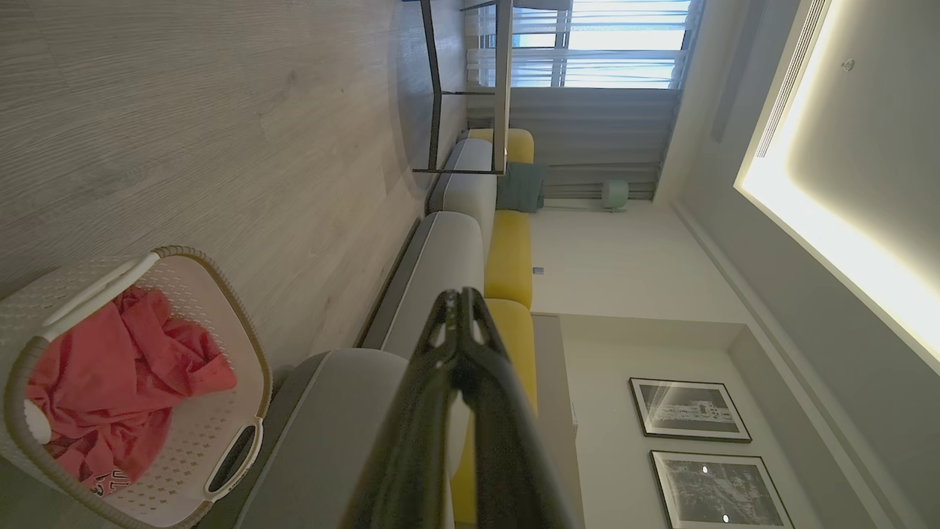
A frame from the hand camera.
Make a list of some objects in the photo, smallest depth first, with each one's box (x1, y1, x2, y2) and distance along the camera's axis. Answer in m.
- red cloth: [26, 286, 236, 496]; 0.362 m
- white laundry basket: [0, 246, 271, 529]; 0.465 m
- black framed picture: [651, 450, 793, 529]; 1.884 m
- black framed picture: [629, 378, 751, 443]; 2.299 m
- teal pillow: [496, 162, 547, 213]; 3.274 m
- white sheer curtain: [466, 0, 701, 89]; 3.613 m
- gray curtain: [468, 87, 681, 200]; 3.992 m
- green lamp: [601, 180, 629, 212]; 4.016 m

